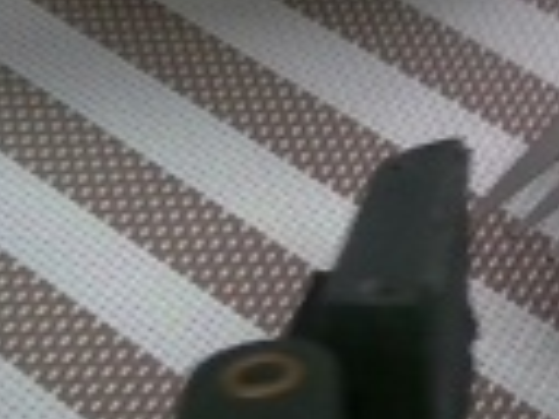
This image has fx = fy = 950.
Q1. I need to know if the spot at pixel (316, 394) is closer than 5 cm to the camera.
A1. No.

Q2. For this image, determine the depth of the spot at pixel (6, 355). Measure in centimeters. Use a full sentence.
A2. From where the picture was taken, the spot at pixel (6, 355) is about 14.7 cm away.

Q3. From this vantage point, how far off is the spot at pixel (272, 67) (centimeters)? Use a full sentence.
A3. From the lens, the spot at pixel (272, 67) is about 15.9 cm away.

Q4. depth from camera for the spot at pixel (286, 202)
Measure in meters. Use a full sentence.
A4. From the viewpoint of this photo, the spot at pixel (286, 202) is 0.148 m away.

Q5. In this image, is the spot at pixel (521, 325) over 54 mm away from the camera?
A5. Yes.

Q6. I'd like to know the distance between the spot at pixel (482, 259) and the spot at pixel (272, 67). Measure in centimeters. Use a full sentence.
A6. A straight line from the spot at pixel (482, 259) to the spot at pixel (272, 67) would be 4.8 cm long.

